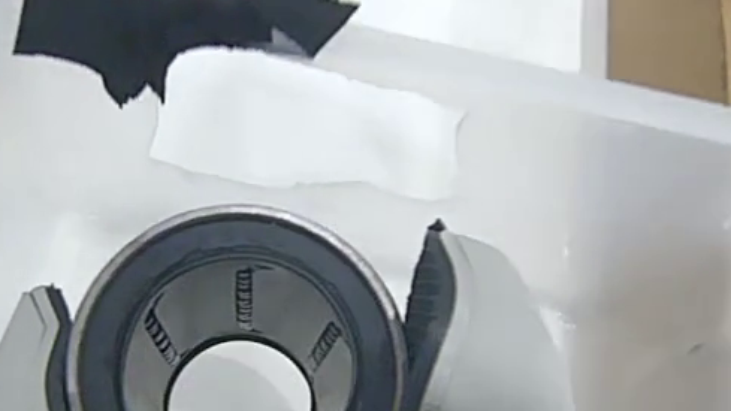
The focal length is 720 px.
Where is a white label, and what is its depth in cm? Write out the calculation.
Location: (304, 136)
Endpoints: (160, 106), (456, 144)
Apparent span = √((456 − 160)² + (144 − 106)²) = 298 px
Physical span ≈ 7.1 cm
Depth = focal length × physical span / apparent span = 720 × 7.1 / 298 = 17.2 cm
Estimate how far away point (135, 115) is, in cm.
17.8
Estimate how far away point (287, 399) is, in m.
0.220
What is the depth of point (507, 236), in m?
0.203
